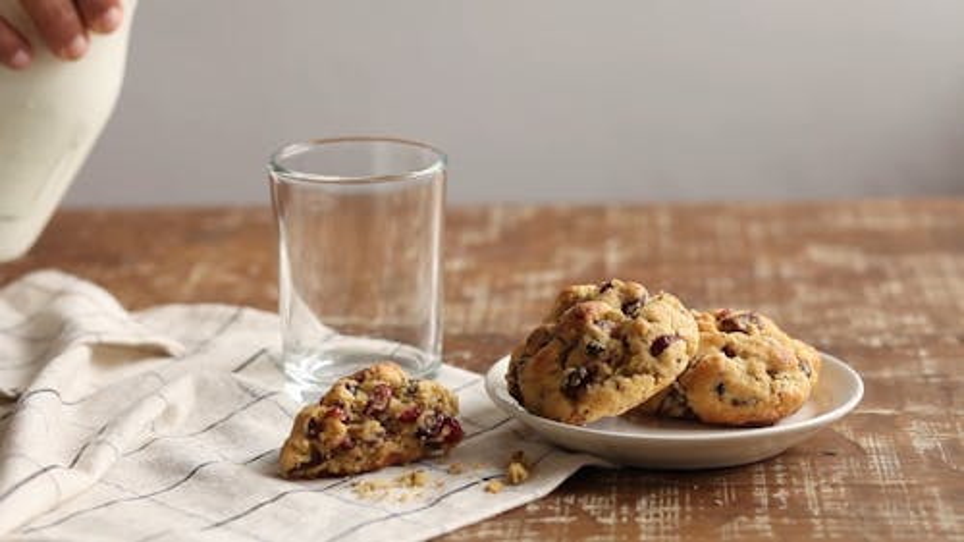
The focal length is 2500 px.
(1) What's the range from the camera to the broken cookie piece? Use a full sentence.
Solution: The picture puts the broken cookie piece at a depth of 103.0 centimetres.
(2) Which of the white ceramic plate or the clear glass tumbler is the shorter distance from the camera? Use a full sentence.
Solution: Of the white ceramic plate and the clear glass tumbler, the one in front from the camera's view is the white ceramic plate.
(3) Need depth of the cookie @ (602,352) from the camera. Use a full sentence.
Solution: The distance from the camera to the cookie @ (602,352) is 100.8 centimetres.
